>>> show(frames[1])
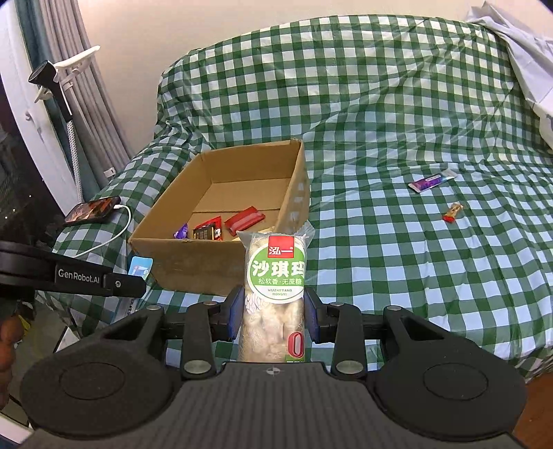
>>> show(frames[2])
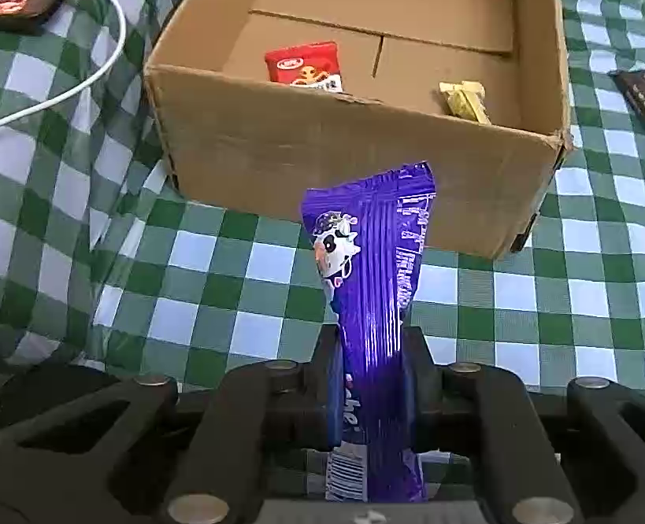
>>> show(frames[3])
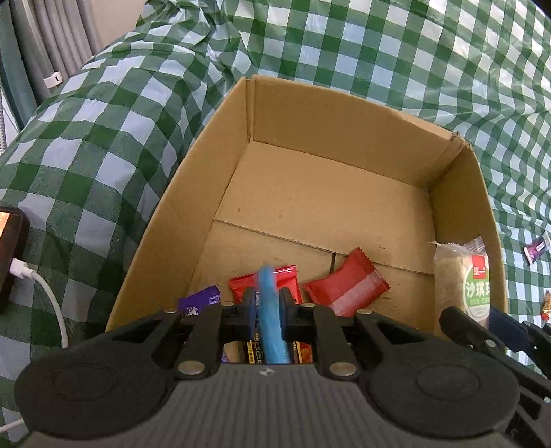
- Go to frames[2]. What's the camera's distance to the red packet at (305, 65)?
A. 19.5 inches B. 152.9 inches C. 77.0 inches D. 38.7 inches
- A. 19.5 inches
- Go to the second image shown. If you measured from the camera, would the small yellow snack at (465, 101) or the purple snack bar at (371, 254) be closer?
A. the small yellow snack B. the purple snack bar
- B. the purple snack bar
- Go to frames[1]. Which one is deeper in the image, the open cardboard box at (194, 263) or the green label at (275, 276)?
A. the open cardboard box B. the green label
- A. the open cardboard box
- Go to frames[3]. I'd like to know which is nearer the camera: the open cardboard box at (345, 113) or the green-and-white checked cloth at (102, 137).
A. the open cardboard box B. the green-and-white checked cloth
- B. the green-and-white checked cloth
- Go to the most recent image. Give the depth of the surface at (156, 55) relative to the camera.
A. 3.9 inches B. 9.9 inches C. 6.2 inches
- B. 9.9 inches
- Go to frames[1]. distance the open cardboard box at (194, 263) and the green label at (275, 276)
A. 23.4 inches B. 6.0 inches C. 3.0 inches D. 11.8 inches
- D. 11.8 inches
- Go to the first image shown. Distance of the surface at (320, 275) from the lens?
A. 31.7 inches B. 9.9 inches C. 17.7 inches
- C. 17.7 inches
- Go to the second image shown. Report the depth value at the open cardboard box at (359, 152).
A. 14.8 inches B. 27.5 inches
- A. 14.8 inches
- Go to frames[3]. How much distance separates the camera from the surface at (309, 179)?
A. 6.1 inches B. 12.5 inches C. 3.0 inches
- B. 12.5 inches
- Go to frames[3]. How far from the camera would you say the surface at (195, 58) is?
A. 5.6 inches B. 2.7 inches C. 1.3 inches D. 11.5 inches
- D. 11.5 inches
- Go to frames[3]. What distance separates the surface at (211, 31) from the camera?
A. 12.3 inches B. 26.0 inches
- A. 12.3 inches
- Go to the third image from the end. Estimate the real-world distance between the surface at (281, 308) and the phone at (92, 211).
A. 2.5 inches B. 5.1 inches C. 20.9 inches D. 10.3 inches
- C. 20.9 inches
